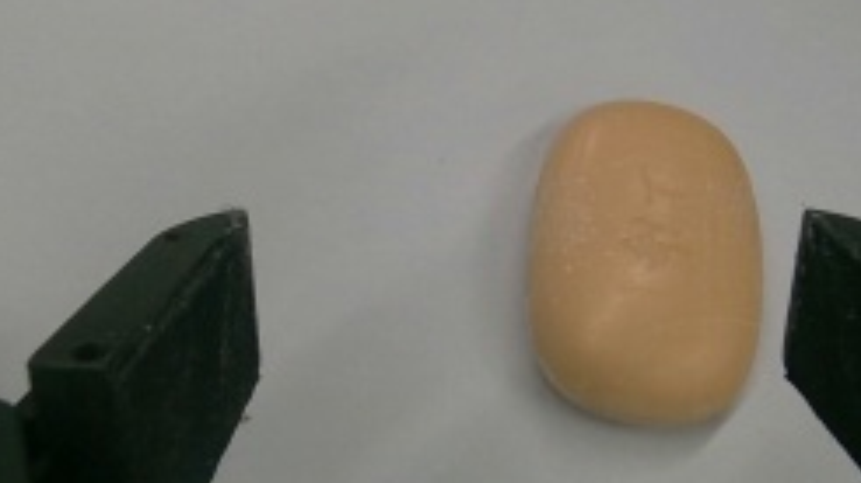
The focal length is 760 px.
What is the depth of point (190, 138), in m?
0.226
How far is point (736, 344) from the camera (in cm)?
17.6
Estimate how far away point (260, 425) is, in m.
0.180
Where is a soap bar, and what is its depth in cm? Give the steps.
Position in the image: (645, 236)
Edge pixels: (530, 264), (761, 264)
Span in the image = 761 - 530 = 231 px
Physical span ≈ 5.7 cm
Depth = focal length × physical span / span in the image = 760 × 5.7 / 231 = 18.8 cm
